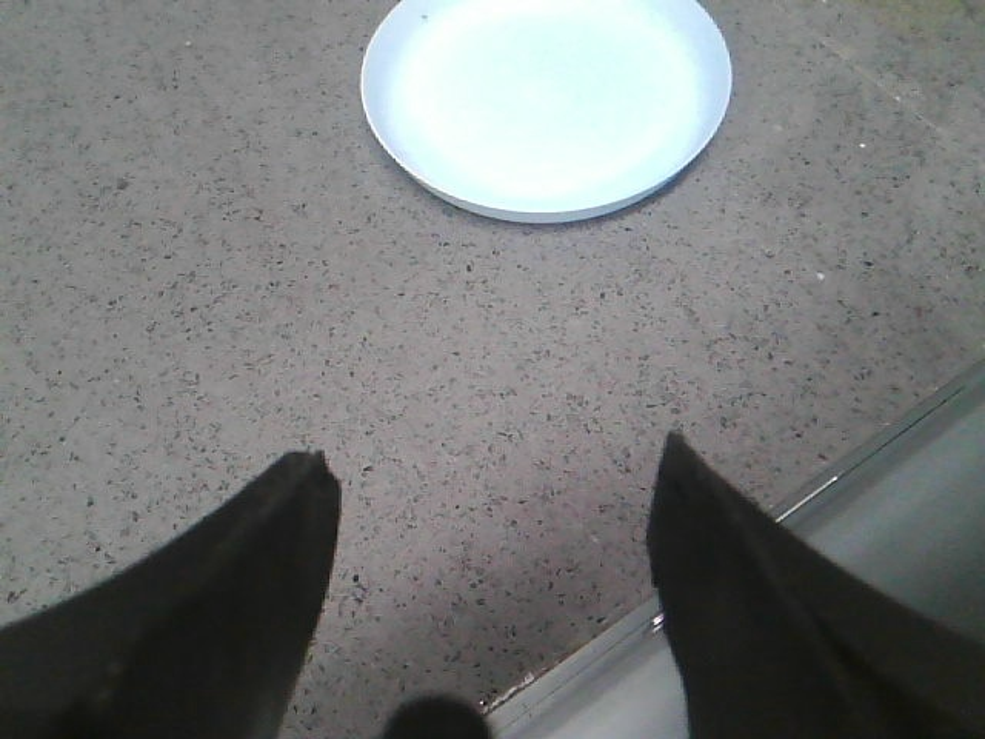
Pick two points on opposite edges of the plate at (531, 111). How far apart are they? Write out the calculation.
Actual span ≈ 17.3 cm
Edge pixels: (365, 111), (724, 111)
Span in pixels = 724 - 365 = 359 px
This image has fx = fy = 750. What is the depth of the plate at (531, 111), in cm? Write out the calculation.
Depth = focal length · actual span / span in pixels = 750 · 17.3 / 359 = 36.1 cm
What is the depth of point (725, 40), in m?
0.410
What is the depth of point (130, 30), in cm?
43.7
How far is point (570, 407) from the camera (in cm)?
30.8
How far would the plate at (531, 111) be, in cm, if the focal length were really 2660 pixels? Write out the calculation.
Depth = focal length · actual span / span in pixels = 2660 · 17.3 / 359 = 128.2 cm
